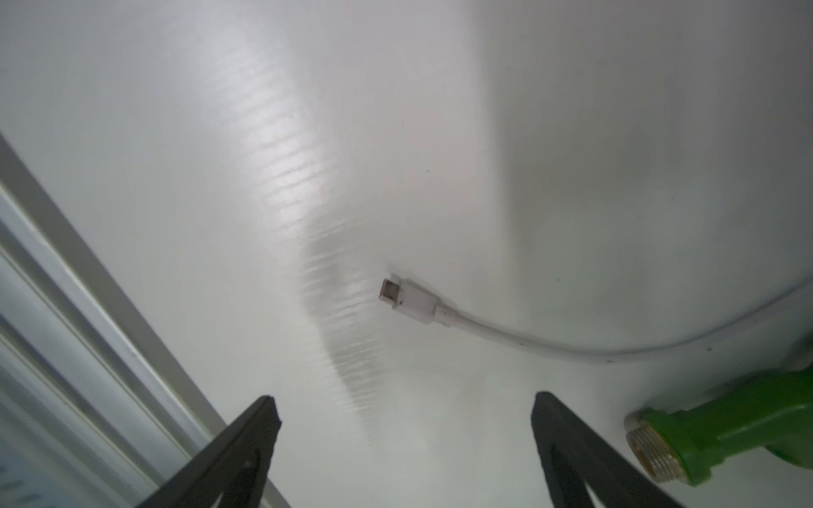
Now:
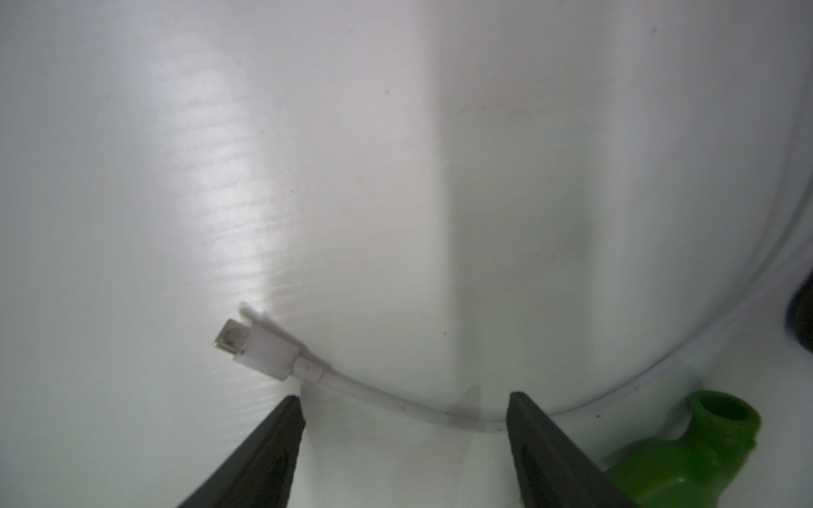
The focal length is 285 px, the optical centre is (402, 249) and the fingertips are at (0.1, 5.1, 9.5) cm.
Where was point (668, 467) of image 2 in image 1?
[789, 396]
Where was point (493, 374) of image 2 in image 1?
[601, 316]
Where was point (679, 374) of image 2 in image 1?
[806, 308]
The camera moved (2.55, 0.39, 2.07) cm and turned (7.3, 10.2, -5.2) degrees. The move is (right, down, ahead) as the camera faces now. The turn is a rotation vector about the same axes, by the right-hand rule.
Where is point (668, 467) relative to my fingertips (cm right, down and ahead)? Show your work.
Match in image 1: (789, 396)
Lens distortion: small, but non-square pixels can throw off triangulation
Estimated depth ~ 12.0 cm
Right of the camera ~ 11.2 cm
Down from the camera ~ 8.6 cm
Offset = (right, down, depth) - fingertips = (11.2, 8.6, 12.0) - (0.1, 5.1, 9.5) = (11.1, 3.5, 2.5) cm
Between the fingers? no
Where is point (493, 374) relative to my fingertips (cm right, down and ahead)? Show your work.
Match in image 1: (601, 316)
Lens distortion: small
With the camera's turn undone = (601, 316) rotated by (-7.3, -10.2, 5.2) degrees = (532, 362)
Disparity in x = 532 - 493 = 39 px
Pixels from centre = 532 - 402 = 130 px
Depth = (focal length * move right - pixels from centre * move ahead) / disparity = (285 * 2.55 - 130 * 2.07) / 39 = (726.75 - 269.1) / 39 = 457.65 / 39 = 11.7 cm
Right of the camera ~ 3.7 cm
Down from the camera ~ 4.8 cm
Offset = (right, down, depth) - fingertips = (3.7, 4.8, 11.7) - (0.1, 5.1, 9.5) = (3.6, -0.3, 2.2) cm
Between the fingers? no
